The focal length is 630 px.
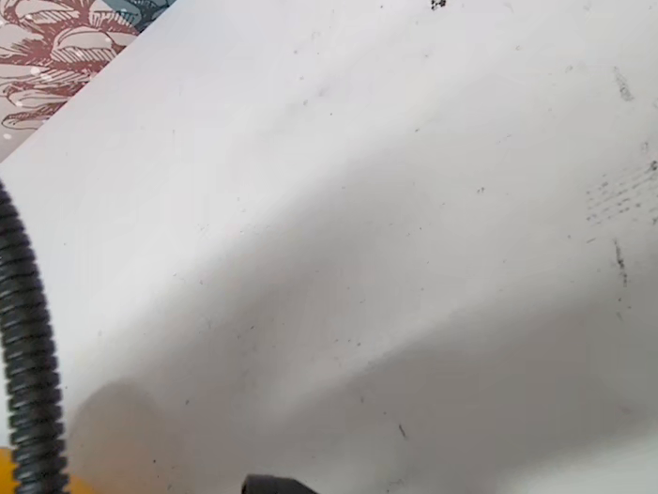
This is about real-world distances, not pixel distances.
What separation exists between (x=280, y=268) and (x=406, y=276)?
0.099 m

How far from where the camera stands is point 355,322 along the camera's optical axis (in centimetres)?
35.8

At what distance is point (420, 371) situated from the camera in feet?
1.054

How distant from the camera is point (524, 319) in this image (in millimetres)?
295

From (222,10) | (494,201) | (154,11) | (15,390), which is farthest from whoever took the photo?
(154,11)

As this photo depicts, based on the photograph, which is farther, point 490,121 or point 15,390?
point 490,121

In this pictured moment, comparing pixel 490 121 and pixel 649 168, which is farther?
pixel 490 121

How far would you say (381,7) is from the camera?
0.435 m

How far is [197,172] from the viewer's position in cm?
50.8

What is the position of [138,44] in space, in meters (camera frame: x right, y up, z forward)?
(-0.200, 0.201, 0.663)

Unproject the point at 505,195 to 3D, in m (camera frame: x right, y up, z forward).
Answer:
(0.091, 0.025, 0.323)

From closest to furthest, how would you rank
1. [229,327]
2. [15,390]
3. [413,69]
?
1. [15,390]
2. [413,69]
3. [229,327]

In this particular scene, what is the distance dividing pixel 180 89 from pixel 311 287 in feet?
0.901

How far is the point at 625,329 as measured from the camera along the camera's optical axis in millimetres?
266

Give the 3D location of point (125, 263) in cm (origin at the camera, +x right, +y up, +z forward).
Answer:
(-16.8, -1.2, 53.0)

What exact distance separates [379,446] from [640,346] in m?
0.132

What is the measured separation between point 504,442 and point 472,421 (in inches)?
0.69

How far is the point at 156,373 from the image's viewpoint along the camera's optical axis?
1.494 feet

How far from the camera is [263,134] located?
1.546 feet

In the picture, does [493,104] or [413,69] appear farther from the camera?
[413,69]

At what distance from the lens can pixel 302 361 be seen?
14.65 inches

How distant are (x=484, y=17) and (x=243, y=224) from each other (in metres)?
0.207

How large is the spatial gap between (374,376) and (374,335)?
0.021 meters
